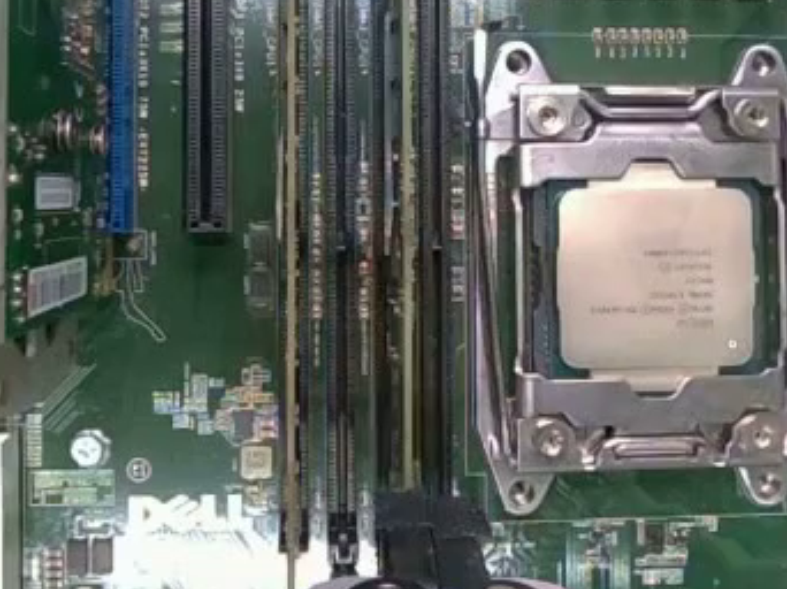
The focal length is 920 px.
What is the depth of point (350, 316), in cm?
19.6
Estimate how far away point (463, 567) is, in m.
0.13
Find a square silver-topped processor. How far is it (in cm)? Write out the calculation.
Position in the image: (650, 277)
Opposite edges: (655, 166), (655, 387)
Apparent size = 387 - 166 = 221 px
Actual size ~ 4.8 cm
Depth = focal length * actual size / apparent size = 920 * 4.8 / 221 = 20.0 cm
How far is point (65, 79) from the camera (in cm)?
15.4
